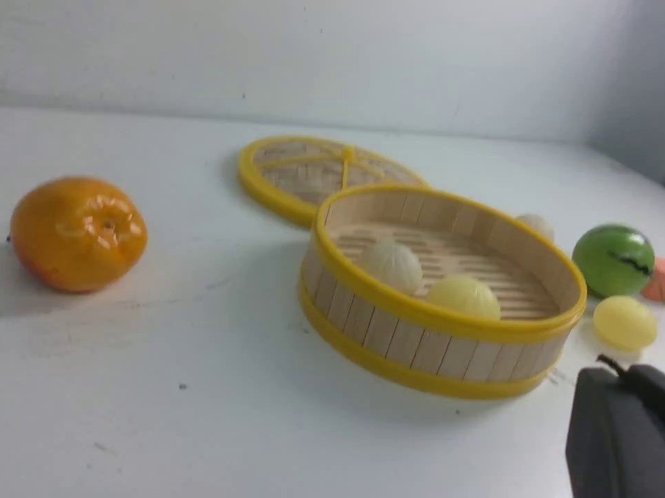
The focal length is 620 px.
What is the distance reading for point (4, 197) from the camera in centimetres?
52.7

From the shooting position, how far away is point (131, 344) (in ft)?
1.337

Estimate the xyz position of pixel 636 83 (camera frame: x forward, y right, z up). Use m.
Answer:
(1.149, 0.571, 0.312)

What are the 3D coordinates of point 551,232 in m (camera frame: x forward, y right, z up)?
(0.670, 0.238, 0.018)

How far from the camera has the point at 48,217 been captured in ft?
1.319

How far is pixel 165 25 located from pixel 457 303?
19.89 inches

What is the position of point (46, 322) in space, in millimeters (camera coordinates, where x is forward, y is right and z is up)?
(408, -179, -47)

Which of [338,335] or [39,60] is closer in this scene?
[338,335]

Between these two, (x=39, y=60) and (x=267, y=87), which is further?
(x=267, y=87)

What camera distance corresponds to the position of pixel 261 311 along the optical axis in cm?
47.0

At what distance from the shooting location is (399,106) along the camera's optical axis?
94.3 centimetres

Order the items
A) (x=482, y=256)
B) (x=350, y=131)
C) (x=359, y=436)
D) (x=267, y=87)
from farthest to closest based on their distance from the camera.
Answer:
(x=350, y=131)
(x=267, y=87)
(x=482, y=256)
(x=359, y=436)

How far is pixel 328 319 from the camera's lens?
45.1cm

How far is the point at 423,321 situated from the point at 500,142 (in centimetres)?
71.1

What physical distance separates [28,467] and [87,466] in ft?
0.087

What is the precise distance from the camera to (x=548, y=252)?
1.784 feet

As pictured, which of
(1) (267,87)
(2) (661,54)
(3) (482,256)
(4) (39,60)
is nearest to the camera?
(3) (482,256)

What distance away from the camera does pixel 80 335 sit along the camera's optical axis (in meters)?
0.404

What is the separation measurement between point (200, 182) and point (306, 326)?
9.38 inches

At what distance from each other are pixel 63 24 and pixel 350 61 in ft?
1.166

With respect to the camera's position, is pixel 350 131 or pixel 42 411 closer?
pixel 42 411

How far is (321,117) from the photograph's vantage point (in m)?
0.895

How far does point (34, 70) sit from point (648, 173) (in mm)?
1188
